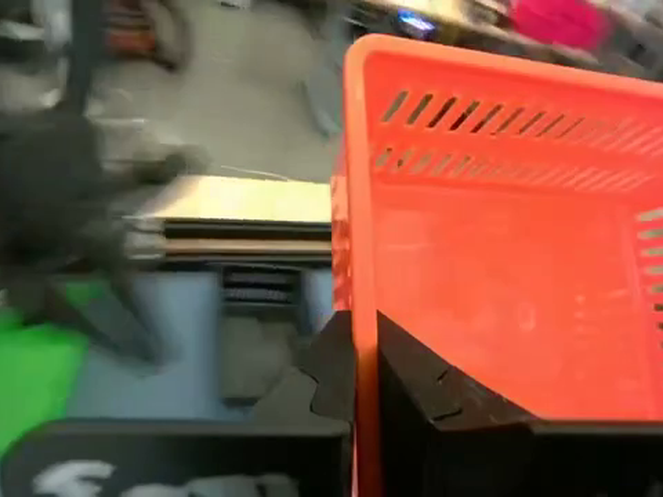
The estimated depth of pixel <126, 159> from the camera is 23.9 centimeters.
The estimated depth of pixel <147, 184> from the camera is 24.4 centimeters.
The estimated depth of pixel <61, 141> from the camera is 19.2 centimeters.
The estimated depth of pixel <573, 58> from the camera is 263.6 centimeters.
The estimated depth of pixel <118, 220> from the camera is 23.0 centimeters.
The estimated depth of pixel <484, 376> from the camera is 17.9 centimeters.
